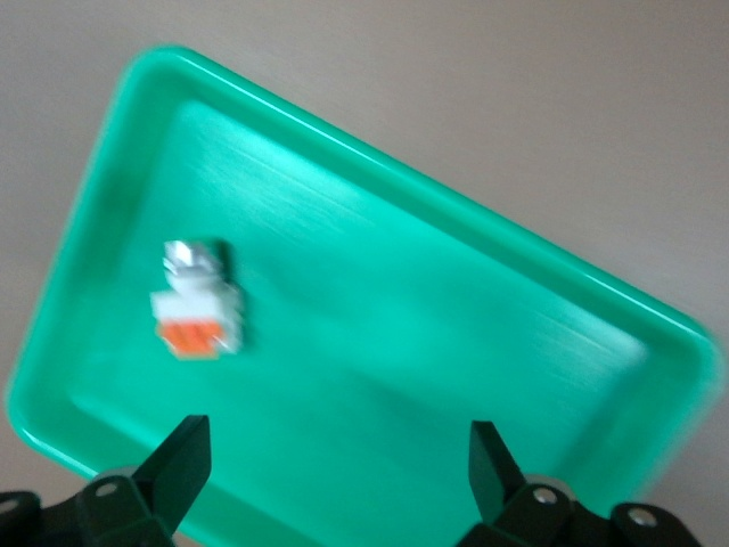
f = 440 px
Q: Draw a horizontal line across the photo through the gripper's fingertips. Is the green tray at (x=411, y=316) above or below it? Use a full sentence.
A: The green tray at (x=411, y=316) appears above the gripper's fingertips in the photo.
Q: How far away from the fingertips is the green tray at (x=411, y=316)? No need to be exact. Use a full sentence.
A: From the end effector fingertips to the green tray it is 10 centimeters.
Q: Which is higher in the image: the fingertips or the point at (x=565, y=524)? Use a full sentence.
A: The fingertips are higher in the image.
